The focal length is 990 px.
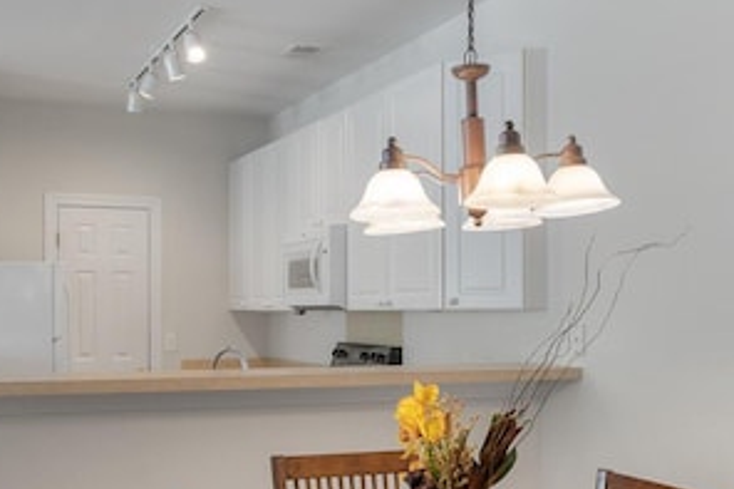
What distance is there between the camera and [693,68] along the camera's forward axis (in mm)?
3146

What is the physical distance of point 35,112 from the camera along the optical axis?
6.00 m

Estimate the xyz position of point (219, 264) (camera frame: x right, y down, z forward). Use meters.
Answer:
(-0.97, 0.13, 6.46)

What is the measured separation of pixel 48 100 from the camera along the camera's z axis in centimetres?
592

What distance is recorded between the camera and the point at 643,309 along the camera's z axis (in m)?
3.27

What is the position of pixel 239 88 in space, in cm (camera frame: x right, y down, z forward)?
(-73, -88, 572)

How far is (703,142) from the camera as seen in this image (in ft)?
10.1

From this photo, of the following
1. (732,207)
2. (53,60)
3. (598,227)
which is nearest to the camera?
(732,207)

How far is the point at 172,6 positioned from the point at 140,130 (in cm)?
220

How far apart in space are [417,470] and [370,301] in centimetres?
264

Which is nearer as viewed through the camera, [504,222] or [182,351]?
[504,222]

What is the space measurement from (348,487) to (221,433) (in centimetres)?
64

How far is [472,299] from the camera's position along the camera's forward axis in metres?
3.86

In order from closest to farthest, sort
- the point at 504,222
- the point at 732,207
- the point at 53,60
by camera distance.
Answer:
the point at 504,222 → the point at 732,207 → the point at 53,60

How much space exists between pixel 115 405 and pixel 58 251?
315 centimetres

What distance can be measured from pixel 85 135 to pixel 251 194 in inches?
43.8

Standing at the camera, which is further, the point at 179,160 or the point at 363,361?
the point at 179,160

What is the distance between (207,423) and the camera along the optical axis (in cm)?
320

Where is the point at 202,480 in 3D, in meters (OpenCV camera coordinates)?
(-0.54, 0.77, 3.18)

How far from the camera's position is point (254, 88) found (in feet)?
18.8

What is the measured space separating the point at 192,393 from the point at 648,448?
58.5 inches

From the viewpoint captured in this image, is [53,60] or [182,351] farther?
[182,351]

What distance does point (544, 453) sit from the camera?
3.66 meters
